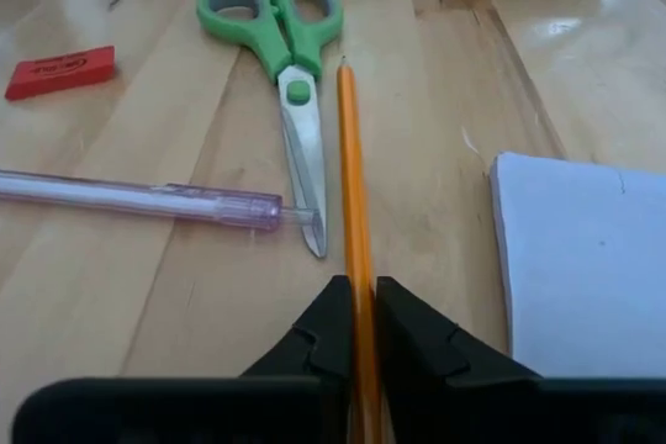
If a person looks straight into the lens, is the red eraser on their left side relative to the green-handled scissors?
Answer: no
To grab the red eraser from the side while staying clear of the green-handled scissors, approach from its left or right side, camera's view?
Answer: left
